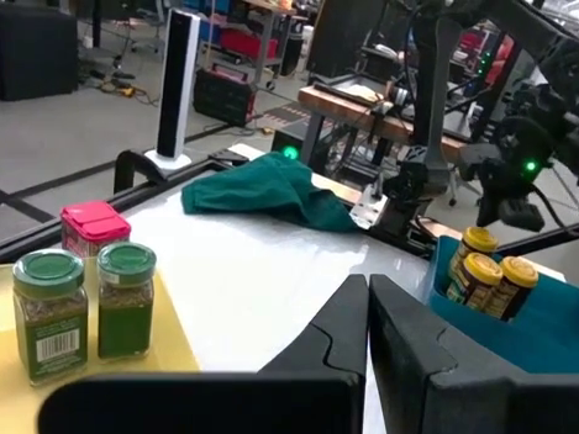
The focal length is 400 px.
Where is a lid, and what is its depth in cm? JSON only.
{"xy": [49, 270], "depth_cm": 29.8}
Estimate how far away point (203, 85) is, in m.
3.532
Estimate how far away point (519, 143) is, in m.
0.522
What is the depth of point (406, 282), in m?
0.640
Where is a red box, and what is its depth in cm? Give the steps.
Location: (96, 227)
Edge pixels: (62, 233), (127, 223)
Apparent span = √((127 − 62)² + (233 − 223)²) = 66 px
Physical span ≈ 6.4 cm
Depth = focal length × physical span / apparent span = 400 × 6.4 / 66 = 38.8 cm
